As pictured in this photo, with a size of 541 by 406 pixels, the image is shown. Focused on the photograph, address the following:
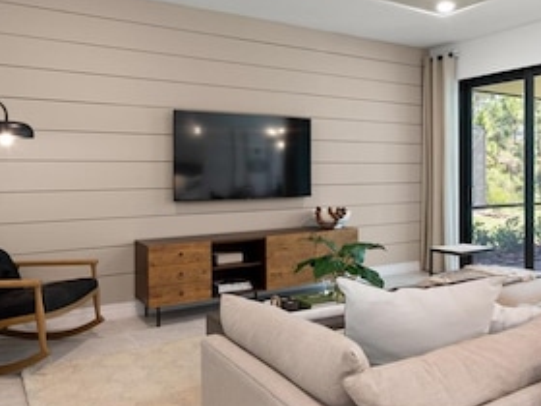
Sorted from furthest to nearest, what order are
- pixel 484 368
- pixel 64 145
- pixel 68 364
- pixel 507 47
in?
pixel 507 47, pixel 64 145, pixel 68 364, pixel 484 368

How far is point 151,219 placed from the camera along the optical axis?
478 centimetres

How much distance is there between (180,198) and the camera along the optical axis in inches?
190

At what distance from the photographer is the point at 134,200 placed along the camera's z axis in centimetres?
470

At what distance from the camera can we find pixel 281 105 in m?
5.32

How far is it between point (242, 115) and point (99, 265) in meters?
1.78

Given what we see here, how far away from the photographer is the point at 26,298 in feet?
11.8

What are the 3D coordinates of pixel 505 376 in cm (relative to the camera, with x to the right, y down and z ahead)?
(64, 47, 143)

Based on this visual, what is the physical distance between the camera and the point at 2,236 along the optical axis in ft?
14.0

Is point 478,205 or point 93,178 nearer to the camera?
point 93,178

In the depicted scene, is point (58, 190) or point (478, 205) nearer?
point (58, 190)

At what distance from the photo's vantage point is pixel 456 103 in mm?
5955

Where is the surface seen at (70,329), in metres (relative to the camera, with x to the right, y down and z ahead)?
(-1.37, 0.88, 4.06)

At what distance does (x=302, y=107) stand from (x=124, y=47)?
1.76 metres

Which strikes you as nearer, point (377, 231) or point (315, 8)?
point (315, 8)

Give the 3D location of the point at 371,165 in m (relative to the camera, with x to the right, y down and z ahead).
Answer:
(1.14, -0.42, 5.93)

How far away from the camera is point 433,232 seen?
19.7 feet

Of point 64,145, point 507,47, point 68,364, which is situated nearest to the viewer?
point 68,364

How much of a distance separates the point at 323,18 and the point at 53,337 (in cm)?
350

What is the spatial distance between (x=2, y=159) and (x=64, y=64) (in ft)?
2.77

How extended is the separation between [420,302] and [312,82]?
4.13m

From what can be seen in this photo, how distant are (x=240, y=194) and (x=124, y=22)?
5.73 feet

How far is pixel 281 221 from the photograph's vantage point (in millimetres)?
5380
